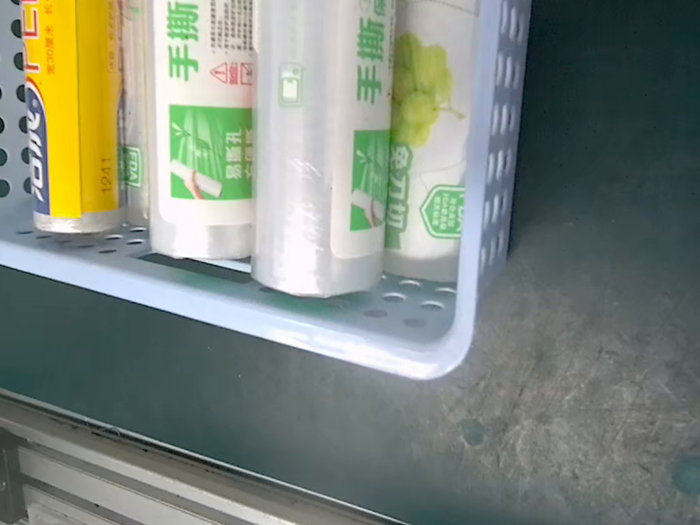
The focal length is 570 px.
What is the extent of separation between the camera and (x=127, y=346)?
1.188 ft

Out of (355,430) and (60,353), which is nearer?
(355,430)

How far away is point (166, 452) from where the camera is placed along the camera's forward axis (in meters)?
0.36

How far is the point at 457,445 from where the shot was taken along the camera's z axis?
0.896ft

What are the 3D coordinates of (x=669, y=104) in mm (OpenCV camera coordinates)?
(115, -53, 212)

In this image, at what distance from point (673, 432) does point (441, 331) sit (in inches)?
4.51

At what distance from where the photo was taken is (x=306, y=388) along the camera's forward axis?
1.003ft

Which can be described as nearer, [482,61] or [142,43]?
[482,61]

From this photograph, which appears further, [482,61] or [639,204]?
[639,204]

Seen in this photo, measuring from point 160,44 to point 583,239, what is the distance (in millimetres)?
174

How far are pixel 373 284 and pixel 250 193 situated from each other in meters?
0.06

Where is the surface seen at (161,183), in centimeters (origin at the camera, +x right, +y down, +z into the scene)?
(-6.8, -2.7, 20.4)

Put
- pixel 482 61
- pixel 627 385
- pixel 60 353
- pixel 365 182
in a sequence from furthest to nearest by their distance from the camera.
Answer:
pixel 60 353
pixel 627 385
pixel 365 182
pixel 482 61

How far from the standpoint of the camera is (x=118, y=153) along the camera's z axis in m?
0.25

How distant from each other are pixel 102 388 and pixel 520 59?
12.64 inches

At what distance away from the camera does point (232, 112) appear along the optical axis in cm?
20.0

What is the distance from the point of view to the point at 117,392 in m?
0.38

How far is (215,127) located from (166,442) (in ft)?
0.76

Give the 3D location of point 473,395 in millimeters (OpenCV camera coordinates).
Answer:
(56, 56, 265)

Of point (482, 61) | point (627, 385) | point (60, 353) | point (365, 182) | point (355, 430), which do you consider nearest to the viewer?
point (482, 61)

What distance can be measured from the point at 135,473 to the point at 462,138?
308 millimetres

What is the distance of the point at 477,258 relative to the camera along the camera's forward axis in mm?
165

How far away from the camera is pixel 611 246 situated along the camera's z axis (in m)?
0.23
